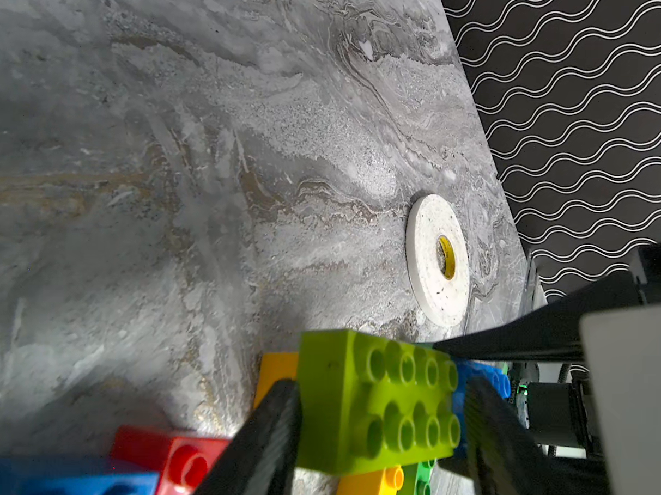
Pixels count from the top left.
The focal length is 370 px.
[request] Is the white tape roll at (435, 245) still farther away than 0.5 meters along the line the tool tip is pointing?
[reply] No.
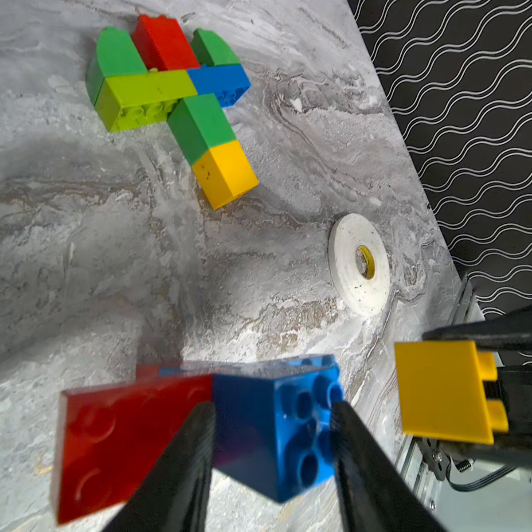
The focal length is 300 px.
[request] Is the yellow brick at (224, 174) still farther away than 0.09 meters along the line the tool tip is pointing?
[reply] Yes.
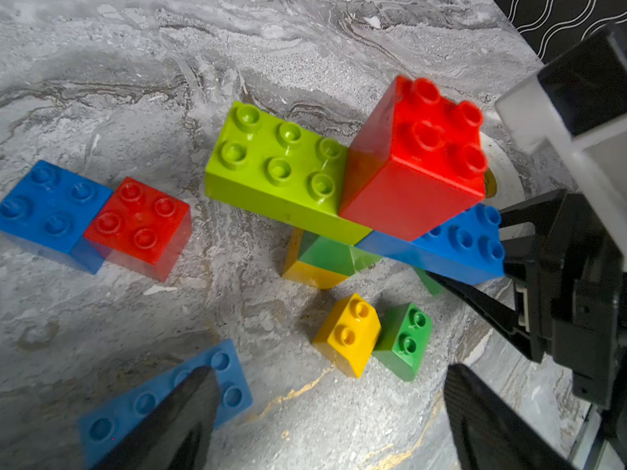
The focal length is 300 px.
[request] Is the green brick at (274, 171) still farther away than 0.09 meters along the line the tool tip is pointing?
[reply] No.
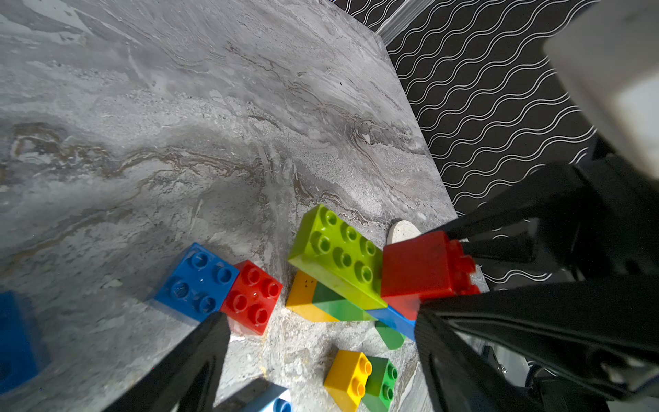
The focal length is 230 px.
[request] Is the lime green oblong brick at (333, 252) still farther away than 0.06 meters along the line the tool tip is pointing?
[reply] No.
